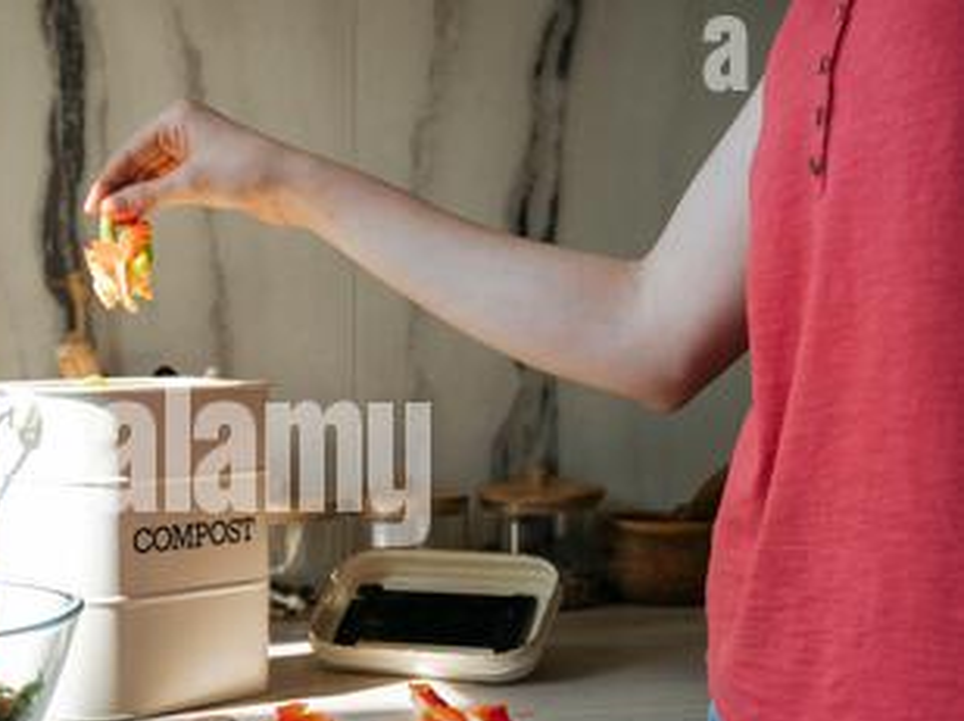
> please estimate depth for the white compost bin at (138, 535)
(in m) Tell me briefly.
1.87 metres from the camera.
